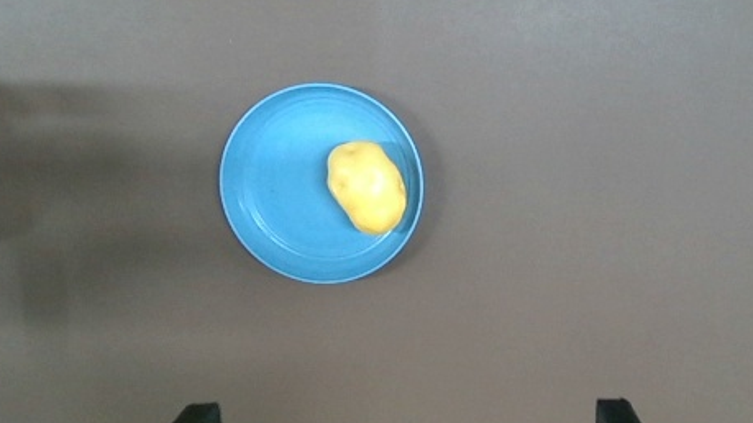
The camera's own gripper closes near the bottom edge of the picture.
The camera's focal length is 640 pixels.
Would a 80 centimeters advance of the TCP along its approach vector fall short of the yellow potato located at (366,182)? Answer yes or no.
no
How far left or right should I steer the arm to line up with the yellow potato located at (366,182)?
left by 6.4 centimeters
